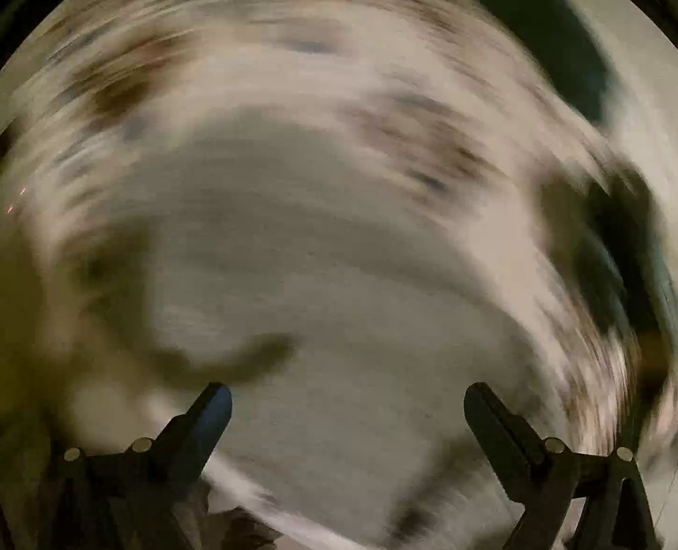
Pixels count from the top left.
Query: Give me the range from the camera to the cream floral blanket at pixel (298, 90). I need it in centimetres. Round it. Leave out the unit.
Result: 21
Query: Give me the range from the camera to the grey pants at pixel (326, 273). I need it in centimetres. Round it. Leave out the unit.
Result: 19
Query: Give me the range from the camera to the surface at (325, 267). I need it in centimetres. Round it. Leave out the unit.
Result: 19
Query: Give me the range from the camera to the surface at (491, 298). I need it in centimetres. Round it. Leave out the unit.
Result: 25
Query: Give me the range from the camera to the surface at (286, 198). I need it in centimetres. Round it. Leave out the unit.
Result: 19
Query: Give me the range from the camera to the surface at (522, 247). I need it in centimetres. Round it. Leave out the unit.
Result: 28
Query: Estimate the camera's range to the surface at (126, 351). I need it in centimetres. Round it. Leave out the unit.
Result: 16
